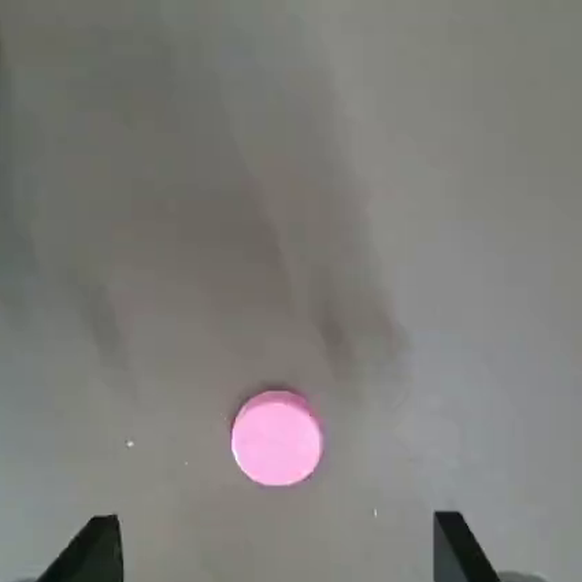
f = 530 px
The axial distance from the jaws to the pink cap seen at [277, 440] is 2.7 inches.
